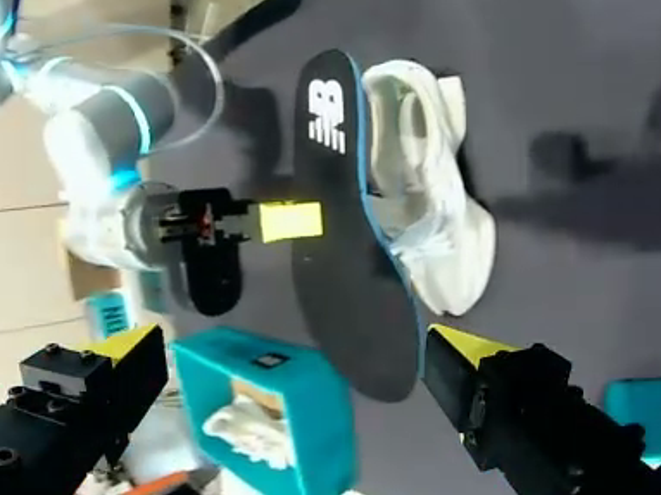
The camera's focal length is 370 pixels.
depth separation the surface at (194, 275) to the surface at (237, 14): 1.397 meters
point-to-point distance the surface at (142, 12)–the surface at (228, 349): 2.340 meters
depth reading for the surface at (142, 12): 1.819 meters
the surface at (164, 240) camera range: 0.250 meters
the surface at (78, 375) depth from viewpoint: 0.062 meters
